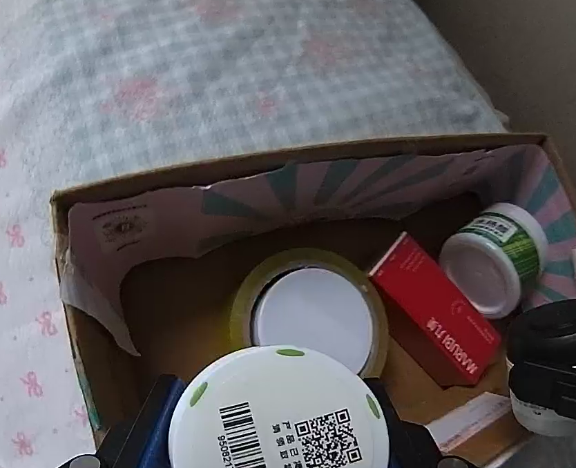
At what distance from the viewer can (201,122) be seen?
0.29 metres

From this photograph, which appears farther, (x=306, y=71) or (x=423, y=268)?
(x=306, y=71)

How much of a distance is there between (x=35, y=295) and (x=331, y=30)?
333 mm

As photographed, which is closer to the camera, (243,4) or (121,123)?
(121,123)

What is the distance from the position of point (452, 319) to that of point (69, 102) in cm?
30.4

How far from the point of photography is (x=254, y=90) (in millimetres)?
317

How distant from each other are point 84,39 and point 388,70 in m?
0.27

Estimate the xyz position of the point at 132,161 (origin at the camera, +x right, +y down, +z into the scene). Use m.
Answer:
(-0.103, -0.050, 0.269)

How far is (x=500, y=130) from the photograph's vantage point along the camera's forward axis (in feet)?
1.28

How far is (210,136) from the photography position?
292 millimetres

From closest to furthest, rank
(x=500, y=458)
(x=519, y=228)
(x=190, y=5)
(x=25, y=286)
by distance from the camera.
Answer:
(x=500, y=458) → (x=25, y=286) → (x=519, y=228) → (x=190, y=5)

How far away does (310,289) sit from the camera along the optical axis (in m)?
0.23

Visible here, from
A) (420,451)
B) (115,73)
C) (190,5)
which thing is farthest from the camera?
(190,5)

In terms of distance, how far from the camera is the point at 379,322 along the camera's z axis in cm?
24.1

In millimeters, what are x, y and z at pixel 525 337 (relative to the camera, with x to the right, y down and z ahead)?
(99, 40, 152)

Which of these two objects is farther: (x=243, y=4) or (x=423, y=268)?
(x=243, y=4)

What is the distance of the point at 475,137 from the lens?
234 millimetres

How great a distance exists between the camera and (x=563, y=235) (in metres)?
0.26

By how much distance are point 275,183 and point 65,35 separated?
0.783 feet

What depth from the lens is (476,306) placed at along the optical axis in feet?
0.93

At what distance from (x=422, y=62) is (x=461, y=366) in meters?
0.29

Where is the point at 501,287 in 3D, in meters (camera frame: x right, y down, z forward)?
(0.143, 0.033, 0.258)

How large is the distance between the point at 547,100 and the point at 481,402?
1.576ft
